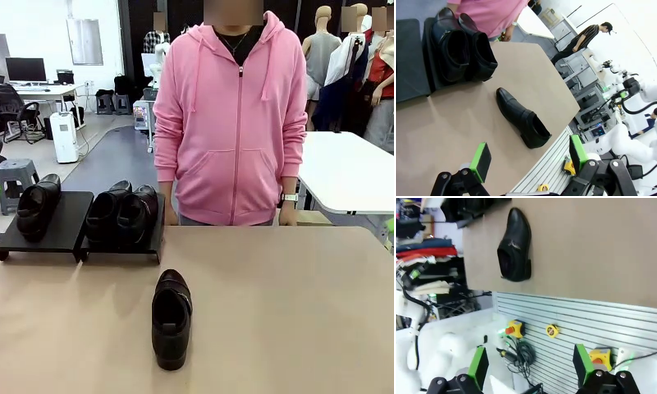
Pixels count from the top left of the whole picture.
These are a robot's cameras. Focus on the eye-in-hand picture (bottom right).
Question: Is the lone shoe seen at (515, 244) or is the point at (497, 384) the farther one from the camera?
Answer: The point at (497, 384)

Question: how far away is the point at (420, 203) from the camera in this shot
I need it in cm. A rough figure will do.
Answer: 391 cm

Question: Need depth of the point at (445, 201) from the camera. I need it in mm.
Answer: 666 mm

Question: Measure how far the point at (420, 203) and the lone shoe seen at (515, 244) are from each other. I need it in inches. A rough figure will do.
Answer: 220 in

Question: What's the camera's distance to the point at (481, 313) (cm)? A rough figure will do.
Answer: 215 cm

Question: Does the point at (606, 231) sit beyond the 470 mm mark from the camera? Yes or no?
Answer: No

